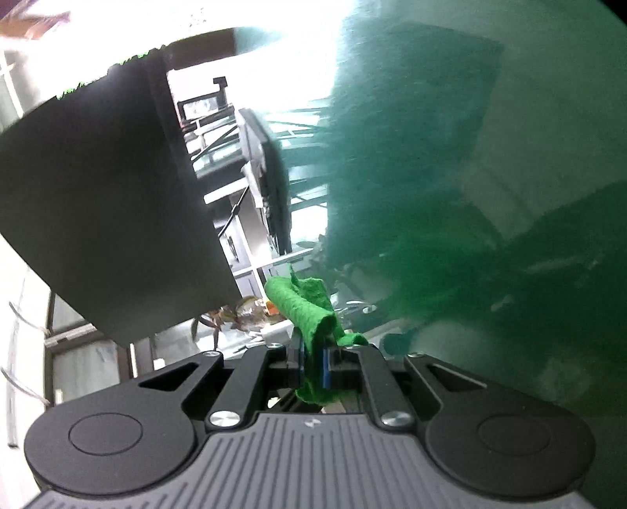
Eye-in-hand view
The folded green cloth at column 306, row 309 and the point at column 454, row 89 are 11.0 cm apart.
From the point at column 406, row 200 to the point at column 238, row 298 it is 54.5 cm.
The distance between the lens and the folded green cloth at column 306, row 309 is 13.6 cm.
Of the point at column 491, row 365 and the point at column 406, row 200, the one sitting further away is the point at column 406, row 200.
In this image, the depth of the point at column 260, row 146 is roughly 33.2 cm.
